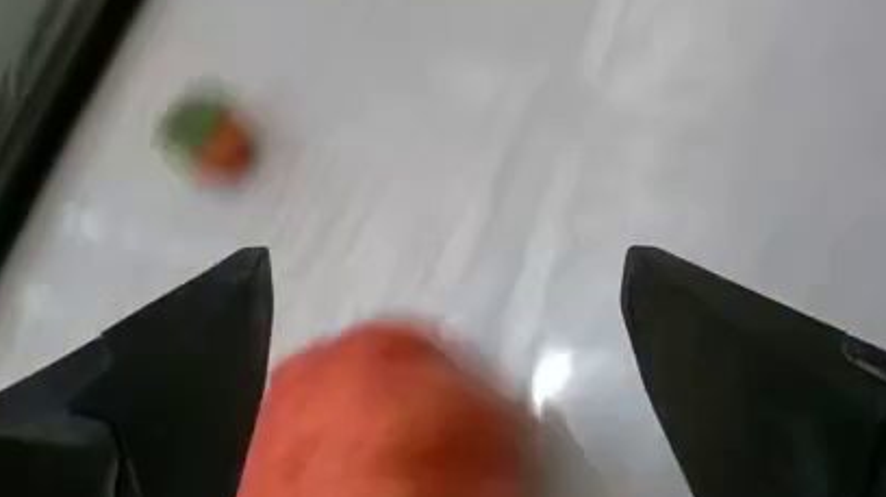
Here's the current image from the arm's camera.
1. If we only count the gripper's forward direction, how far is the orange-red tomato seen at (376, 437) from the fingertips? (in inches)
1.5 inches
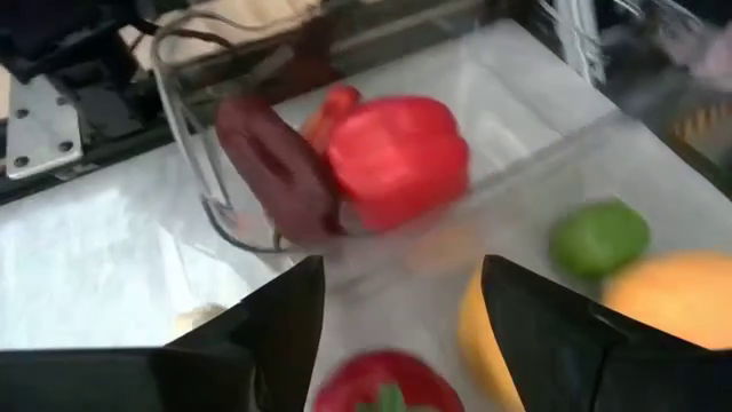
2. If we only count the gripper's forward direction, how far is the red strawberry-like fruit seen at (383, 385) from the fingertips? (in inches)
0.6 inches
